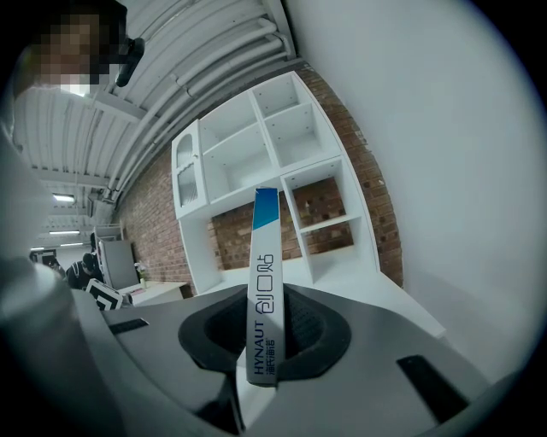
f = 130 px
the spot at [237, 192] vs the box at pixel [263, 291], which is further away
The spot at [237, 192].

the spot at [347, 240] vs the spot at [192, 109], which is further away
The spot at [192, 109].

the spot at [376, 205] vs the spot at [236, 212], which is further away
The spot at [236, 212].

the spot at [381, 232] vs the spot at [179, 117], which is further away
The spot at [179, 117].

